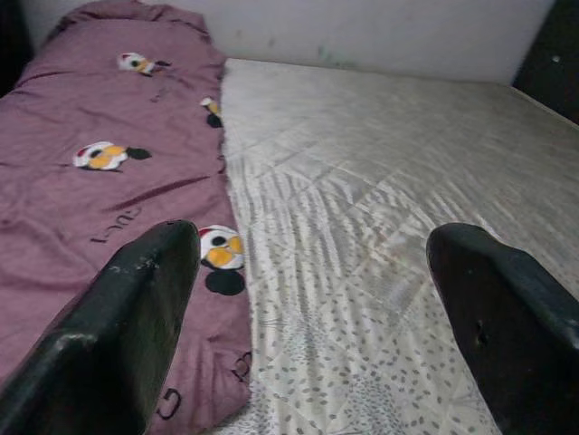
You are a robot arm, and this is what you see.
Operator: Check: pixel [328, 237] nearer than 40 centimetres to camera? Reply YES or NO.
Robot: NO.
Operator: How much more distant from the viewpoint is pixel [212, 120] than pixel [112, 207], in cm? Roughly is fine.
Robot: 27 centimetres.
Operator: How far does pixel [59, 118] lie from the point of view of this shot, in cm? Roughly is fine.
Robot: 79 centimetres.
Operator: please estimate depth for pixel [118, 134]
In cm, please. Roughly is fine.
Robot: 77 centimetres.
